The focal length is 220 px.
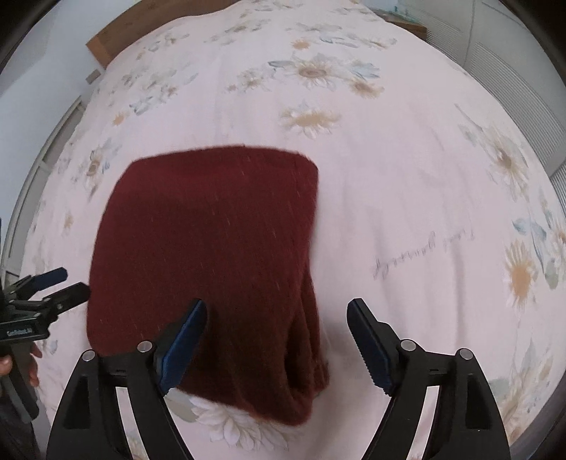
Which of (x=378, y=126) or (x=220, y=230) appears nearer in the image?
(x=220, y=230)

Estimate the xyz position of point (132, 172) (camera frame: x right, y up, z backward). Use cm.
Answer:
(-18.6, 8.6, -22.0)

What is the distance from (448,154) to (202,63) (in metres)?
0.664

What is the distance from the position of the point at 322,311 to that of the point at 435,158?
0.232 m

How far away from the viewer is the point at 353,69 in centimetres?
30.1

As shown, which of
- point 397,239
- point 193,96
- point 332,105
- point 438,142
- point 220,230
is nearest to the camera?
point 220,230

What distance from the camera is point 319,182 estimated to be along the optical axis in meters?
0.230

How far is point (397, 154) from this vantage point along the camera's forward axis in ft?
0.725

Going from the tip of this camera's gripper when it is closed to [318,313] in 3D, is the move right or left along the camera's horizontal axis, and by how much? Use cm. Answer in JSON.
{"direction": "right", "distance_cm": 3.4}

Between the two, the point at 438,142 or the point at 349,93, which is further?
the point at 349,93

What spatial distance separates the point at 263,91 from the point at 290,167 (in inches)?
9.25

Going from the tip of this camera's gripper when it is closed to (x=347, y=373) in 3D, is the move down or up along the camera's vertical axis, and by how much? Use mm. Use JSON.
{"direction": "down", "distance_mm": 82}

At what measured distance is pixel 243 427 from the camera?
6.37 inches

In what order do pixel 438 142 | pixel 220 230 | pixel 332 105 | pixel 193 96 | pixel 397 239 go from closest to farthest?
pixel 220 230 < pixel 397 239 < pixel 438 142 < pixel 332 105 < pixel 193 96

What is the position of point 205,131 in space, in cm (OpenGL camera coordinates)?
(-11.9, 17.6, -30.6)

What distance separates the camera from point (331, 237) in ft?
0.681

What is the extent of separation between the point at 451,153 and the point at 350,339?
26.8 cm

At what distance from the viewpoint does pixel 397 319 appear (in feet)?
0.555

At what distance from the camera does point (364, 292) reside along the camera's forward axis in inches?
7.26

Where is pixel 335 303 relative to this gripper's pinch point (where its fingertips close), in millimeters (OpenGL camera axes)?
(49, -19, -58)

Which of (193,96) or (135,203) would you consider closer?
(135,203)

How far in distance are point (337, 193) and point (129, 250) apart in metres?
0.222

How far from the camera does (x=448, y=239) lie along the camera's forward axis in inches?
7.04

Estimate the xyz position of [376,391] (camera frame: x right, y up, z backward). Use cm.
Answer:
(8.8, -13.7, -15.0)

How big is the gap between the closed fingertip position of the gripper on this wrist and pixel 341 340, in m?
0.088

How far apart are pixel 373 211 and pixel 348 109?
0.552 ft

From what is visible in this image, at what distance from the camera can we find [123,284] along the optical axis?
0.168m
